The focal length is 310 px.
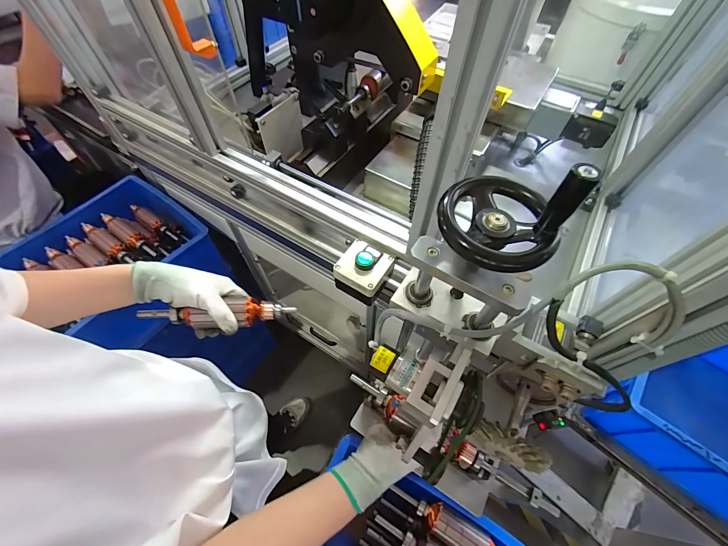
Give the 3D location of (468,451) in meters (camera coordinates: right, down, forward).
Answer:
(0.139, 0.240, 0.417)

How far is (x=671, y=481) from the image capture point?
62.0 cm

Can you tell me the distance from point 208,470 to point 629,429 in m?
0.755

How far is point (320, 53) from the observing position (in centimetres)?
62.4

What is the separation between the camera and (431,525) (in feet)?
1.556

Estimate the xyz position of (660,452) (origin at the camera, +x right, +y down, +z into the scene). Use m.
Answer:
(0.568, 0.345, 0.597)

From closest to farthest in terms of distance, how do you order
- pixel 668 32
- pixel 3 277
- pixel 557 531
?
pixel 3 277 → pixel 668 32 → pixel 557 531

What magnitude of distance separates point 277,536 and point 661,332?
0.456 metres

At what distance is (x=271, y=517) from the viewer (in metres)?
0.352

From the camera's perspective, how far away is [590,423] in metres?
0.682

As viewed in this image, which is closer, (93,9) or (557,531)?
(93,9)

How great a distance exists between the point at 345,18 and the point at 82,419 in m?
0.582

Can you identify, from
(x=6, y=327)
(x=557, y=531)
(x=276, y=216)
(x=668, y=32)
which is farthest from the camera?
(x=557, y=531)

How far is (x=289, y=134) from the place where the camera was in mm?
780

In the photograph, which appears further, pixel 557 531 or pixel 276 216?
pixel 557 531

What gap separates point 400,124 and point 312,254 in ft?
1.198

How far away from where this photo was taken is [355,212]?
0.525 metres

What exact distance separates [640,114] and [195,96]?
108.9 centimetres

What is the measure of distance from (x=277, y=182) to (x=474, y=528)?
0.638 metres

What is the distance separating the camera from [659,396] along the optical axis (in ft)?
2.203

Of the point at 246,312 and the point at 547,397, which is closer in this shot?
the point at 547,397

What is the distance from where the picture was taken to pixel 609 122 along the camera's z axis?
663 mm

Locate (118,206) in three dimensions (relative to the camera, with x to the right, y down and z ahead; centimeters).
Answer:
(-67.6, -18.4, 85.8)
